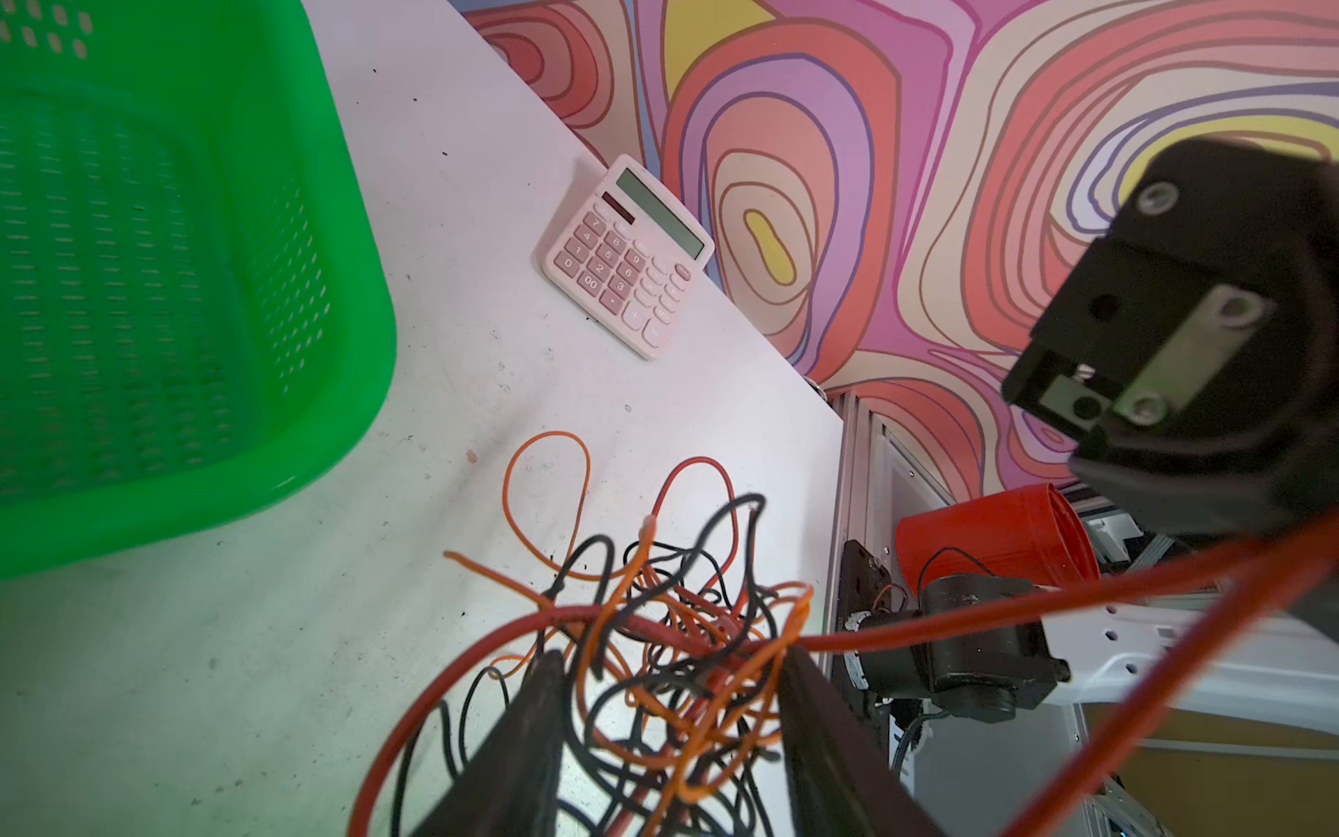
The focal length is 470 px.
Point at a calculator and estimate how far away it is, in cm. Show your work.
Pixel: (630, 254)
Opposite edges: (577, 210), (687, 297)
Span in the image = √((687 − 577)² + (297 − 210)²) = 140 px
Actual span ≈ 11.7 cm
Depth = focal length × actual span / span in the image = 470 × 11.7 / 140 = 39.3 cm
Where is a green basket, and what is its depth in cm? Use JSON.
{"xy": [197, 318], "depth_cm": 22.0}
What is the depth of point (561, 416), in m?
0.329
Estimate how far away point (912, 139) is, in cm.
42.4
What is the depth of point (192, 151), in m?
0.242
